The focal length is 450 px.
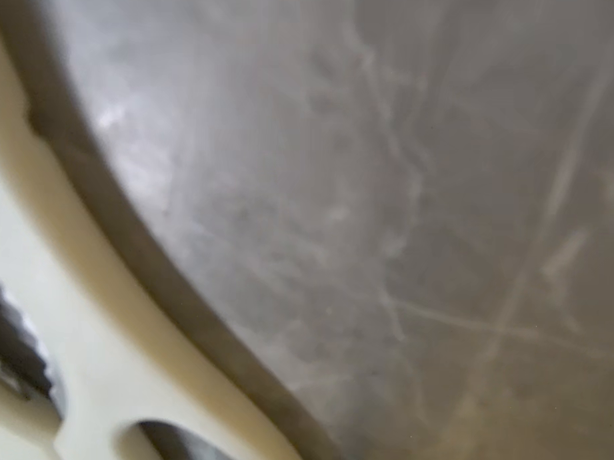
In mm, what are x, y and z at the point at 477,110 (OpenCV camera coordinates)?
(14, -9, 41)

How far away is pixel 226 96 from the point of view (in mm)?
41

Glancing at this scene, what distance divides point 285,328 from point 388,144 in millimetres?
22

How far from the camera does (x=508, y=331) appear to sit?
50 mm

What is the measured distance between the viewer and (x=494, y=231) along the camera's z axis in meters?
0.04

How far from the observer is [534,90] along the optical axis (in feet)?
0.13

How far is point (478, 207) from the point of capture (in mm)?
44

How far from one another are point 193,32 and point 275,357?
0.111 feet

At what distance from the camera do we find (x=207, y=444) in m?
0.07

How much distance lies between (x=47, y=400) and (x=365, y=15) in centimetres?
6.8

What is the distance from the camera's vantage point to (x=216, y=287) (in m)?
0.05

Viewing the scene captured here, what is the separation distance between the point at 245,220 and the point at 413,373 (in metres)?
0.03

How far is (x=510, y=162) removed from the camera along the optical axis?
43 millimetres

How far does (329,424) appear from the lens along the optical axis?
6.0 centimetres

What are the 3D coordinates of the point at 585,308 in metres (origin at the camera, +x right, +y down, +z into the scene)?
(0.028, 0.008, 0.048)

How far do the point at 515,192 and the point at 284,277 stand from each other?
0.02 metres

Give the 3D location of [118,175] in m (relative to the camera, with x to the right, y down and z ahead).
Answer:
(-0.019, -0.005, 0.045)

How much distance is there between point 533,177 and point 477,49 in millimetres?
12
